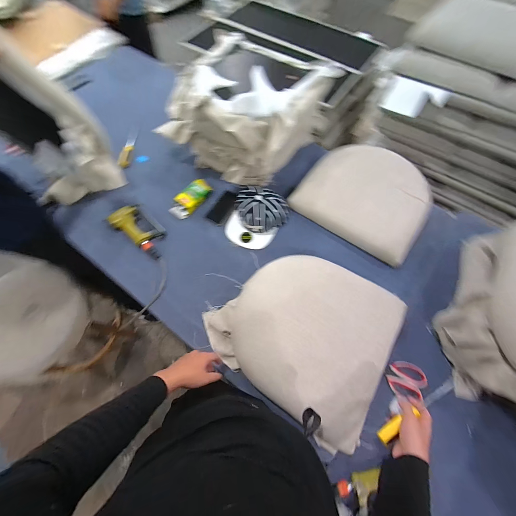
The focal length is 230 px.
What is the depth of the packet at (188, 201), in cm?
92.5
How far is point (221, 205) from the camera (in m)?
0.919
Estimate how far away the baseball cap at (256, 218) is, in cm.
85.2
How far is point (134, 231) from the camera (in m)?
0.835
